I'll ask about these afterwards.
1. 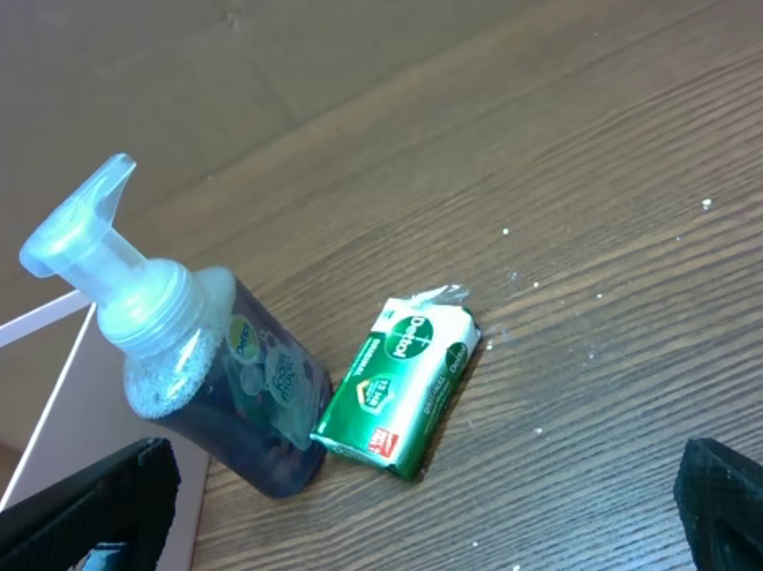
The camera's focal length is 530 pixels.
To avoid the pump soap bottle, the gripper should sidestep right.
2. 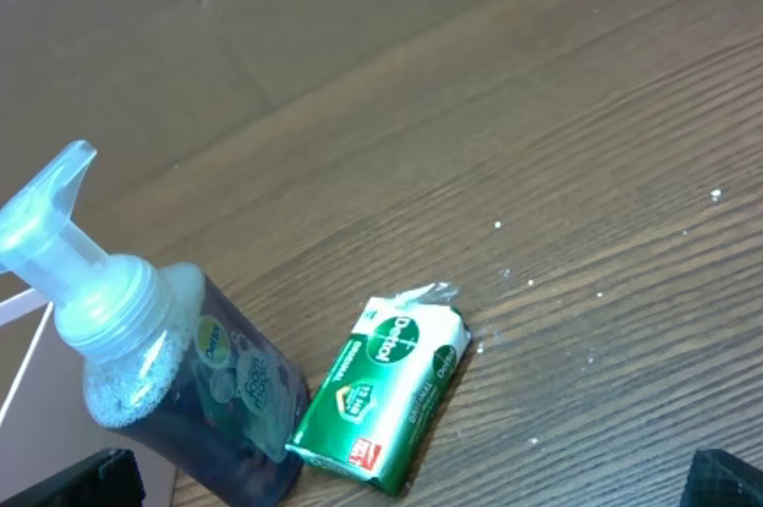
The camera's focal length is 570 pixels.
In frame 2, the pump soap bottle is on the left.
